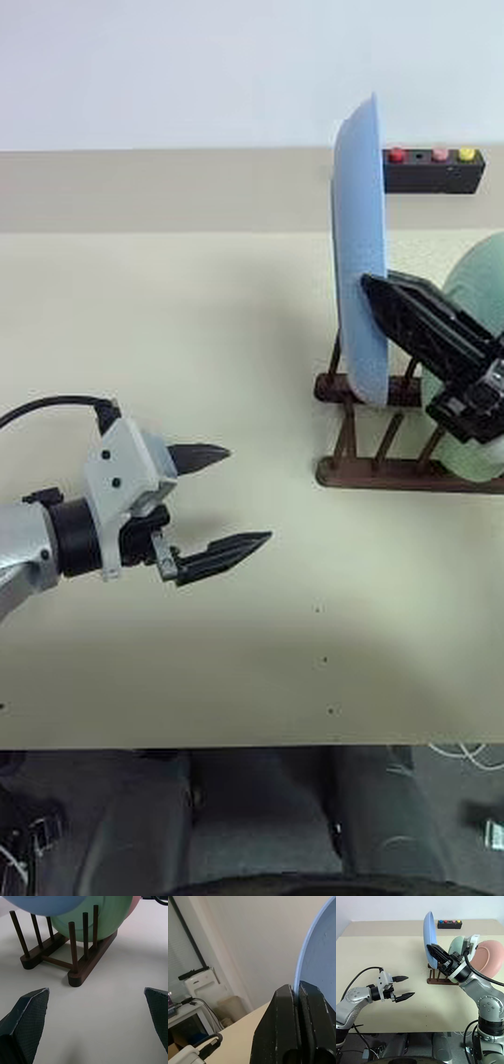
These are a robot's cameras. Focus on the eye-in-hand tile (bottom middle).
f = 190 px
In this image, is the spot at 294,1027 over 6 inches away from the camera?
No.

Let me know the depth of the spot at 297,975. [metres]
0.091 metres.

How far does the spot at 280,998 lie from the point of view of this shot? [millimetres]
76 millimetres.

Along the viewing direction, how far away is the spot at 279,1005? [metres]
0.073 metres.

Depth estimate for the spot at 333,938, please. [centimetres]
11.8 centimetres.

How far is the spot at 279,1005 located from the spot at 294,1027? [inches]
0.5 inches.

